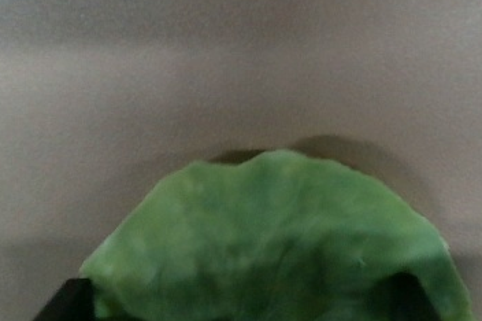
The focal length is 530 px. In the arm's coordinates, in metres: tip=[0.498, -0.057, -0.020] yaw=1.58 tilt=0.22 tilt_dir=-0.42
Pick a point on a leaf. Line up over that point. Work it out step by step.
Leaf: at (274, 306)
Going straight down, the gripper lands at: (243, 287)
Offset right in the picture: about 0.012 m
Offset up in the picture: about 0.013 m, ignoring height (the point only appears below the landing spot because of the viewpoint)
Picture right, in the arm's axes = (cos(yaw), sin(yaw)) = (cos(1.58), sin(1.58)) = (-0.009, 1.000)
Picture up, in the arm's axes = (-sin(yaw), cos(yaw)) = (-1.000, -0.009)
Move = offset right * picture right + offset up * picture up = 0.012 * (-0.009, 1.000) + 0.013 * (-1.000, -0.009) = (-0.013, 0.012) m
Target = tip + move = (0.498, -0.057) + (-0.013, 0.012) = (0.485, -0.045) m
Distance to move = sqrt((-0.013)^2 + 0.012^2) = 0.018 m
Lined up before moving (within 0.02 m)? 0.018 < 0.02, so yes
